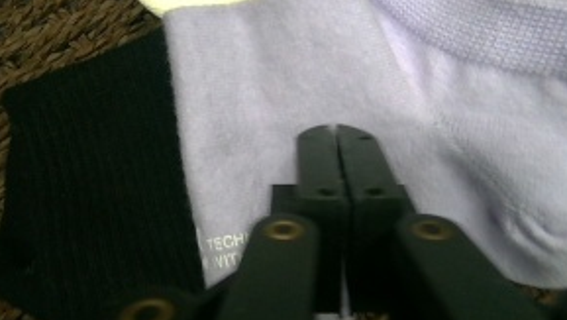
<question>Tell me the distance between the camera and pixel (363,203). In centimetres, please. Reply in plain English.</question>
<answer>Pixel (363,203) is at a depth of 7.7 cm.</answer>
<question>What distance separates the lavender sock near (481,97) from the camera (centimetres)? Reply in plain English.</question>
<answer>The camera's distance to the lavender sock near (481,97) comes out to 9.6 cm.</answer>
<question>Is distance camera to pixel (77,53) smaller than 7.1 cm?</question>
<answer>No.</answer>
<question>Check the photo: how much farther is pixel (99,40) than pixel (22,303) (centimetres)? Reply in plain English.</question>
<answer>Seen from the camera, pixel (99,40) lies further off than pixel (22,303) by about 3.5 cm.</answer>
